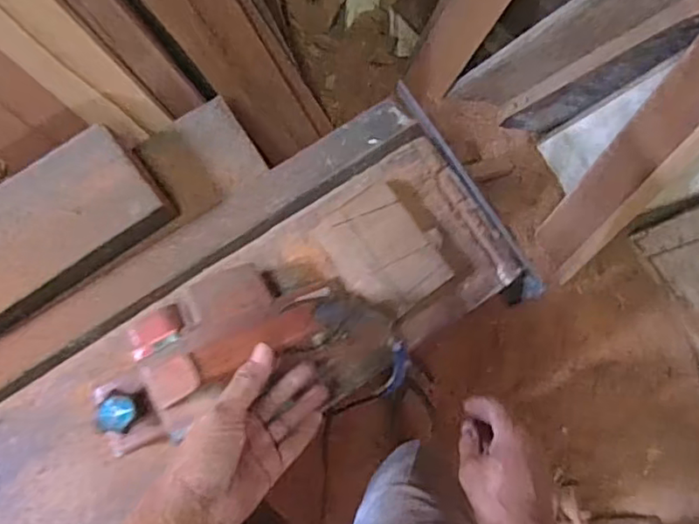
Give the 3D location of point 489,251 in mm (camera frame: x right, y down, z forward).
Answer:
(161, -12, 668)

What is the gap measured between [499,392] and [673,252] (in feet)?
1.67

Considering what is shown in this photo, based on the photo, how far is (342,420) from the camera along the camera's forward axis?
52.95 inches

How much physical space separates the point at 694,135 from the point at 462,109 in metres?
0.49

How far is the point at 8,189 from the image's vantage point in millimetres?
835

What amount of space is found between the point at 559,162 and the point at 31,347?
108.7 centimetres

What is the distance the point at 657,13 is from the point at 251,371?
2.971 ft

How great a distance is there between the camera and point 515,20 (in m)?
1.16

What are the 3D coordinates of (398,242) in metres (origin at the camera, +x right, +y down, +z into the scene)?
(0.054, -0.021, 0.636)

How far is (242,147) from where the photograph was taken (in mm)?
920

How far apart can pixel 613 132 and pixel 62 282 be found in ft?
3.39

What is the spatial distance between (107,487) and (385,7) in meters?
1.07

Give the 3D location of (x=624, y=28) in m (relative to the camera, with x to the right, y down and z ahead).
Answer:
(0.481, -0.408, 1.000)

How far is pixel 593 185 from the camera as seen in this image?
1184 mm

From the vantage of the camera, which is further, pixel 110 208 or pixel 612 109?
pixel 612 109

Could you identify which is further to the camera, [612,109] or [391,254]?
[612,109]

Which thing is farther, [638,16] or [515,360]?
[515,360]

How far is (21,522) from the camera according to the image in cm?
64.9

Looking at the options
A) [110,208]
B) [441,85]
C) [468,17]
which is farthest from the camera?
[441,85]

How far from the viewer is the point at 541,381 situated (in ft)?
4.65

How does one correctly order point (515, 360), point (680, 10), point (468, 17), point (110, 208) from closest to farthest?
1. point (110, 208)
2. point (680, 10)
3. point (468, 17)
4. point (515, 360)

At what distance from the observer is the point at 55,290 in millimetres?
847

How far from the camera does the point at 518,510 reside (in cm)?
52.1
